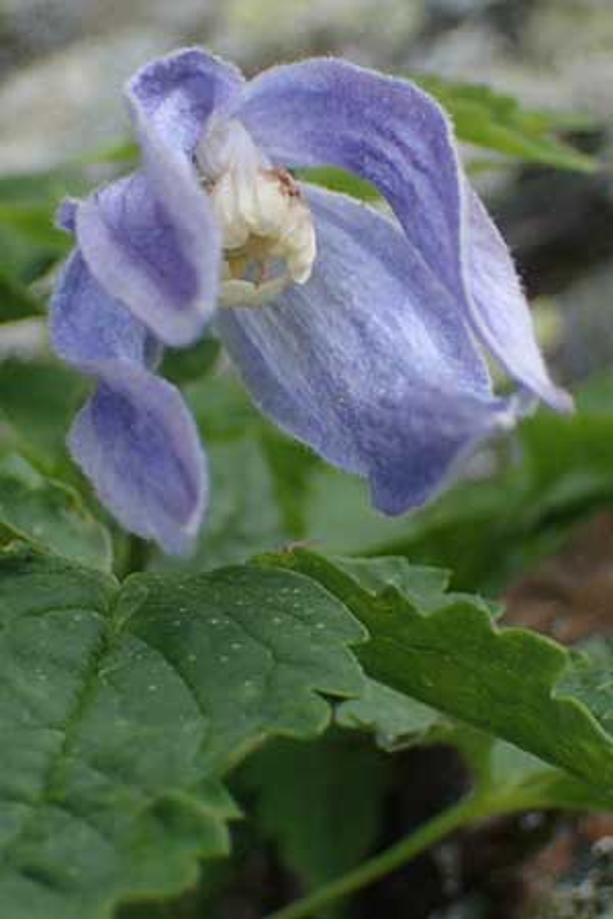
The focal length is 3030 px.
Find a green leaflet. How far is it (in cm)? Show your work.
Pixel: (507, 125)
Endpoints: (415, 80), (597, 166)
Apparent span = √((597 − 415)² + (166 − 80)²) = 201 px
True span ≈ 2.0 cm
Distance = focal length × true span ÷ apparent span = 3030 × 2.0 ÷ 201 = 30.1 cm
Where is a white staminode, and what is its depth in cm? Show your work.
Pixel: (254, 217)
Endpoints: (225, 121), (276, 295)
Apparent span = √((276 − 225)² + (295 − 121)²) = 181 px
True span ≈ 1.4 cm
Distance = focal length × true span ÷ apparent span = 3030 × 1.4 ÷ 181 = 23.4 cm
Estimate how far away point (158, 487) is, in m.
0.22
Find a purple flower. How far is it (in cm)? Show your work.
Pixel: (289, 286)
Endpoints: (68, 266), (526, 307)
Apparent span = √((526 − 68)² + (307 − 266)²) = 460 px
True span ≈ 3.5 cm
Distance = focal length × true span ÷ apparent span = 3030 × 3.5 ÷ 460 = 23.1 cm
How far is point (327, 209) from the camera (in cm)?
24.6
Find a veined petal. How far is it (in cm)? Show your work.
Pixel: (407, 182)
Endpoints: (297, 64), (567, 403)
Apparent span = √((567 − 297)² + (403 − 64)²) = 433 px
True span ≈ 3.3 cm
Distance = focal length × true span ÷ apparent span = 3030 × 3.3 ÷ 433 = 23.1 cm
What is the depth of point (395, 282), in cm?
24.1
